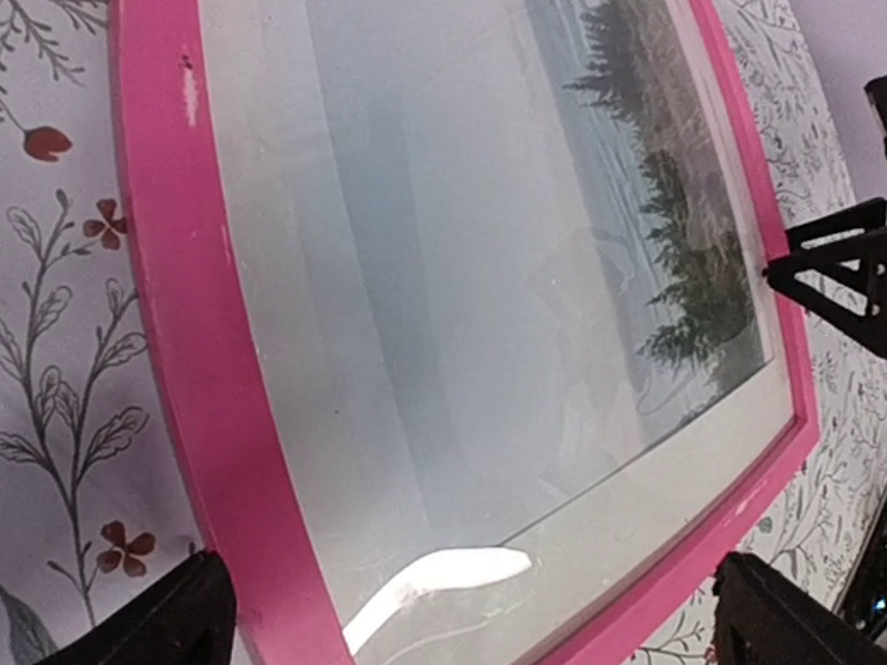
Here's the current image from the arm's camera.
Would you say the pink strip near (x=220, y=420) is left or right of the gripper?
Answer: left
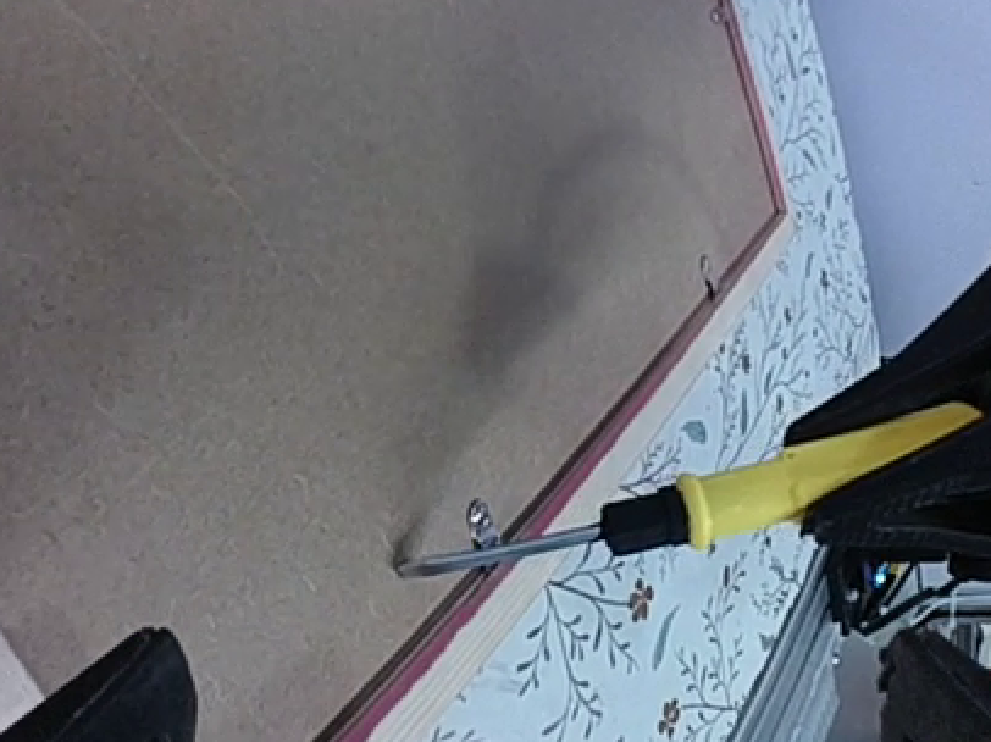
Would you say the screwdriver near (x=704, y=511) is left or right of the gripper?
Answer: right
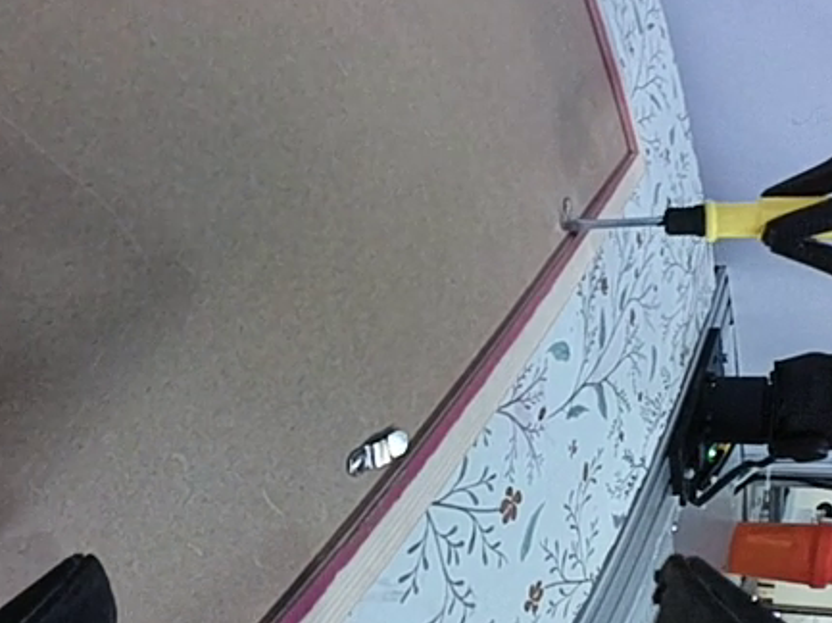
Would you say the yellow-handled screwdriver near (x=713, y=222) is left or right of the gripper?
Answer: right
